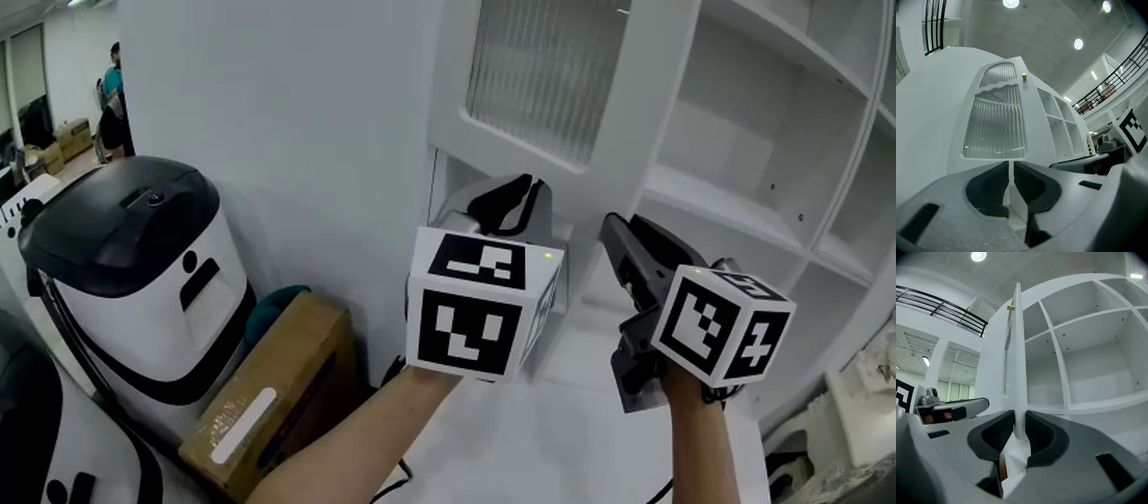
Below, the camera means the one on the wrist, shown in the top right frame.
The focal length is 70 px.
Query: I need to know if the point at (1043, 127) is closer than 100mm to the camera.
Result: no
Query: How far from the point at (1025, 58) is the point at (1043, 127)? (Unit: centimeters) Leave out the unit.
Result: 461
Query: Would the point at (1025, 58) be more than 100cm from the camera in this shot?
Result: yes
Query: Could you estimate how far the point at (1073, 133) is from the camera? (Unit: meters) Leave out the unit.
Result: 0.74
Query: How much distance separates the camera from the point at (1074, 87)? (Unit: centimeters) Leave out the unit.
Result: 399
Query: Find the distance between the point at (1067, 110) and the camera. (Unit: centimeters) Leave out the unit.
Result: 83
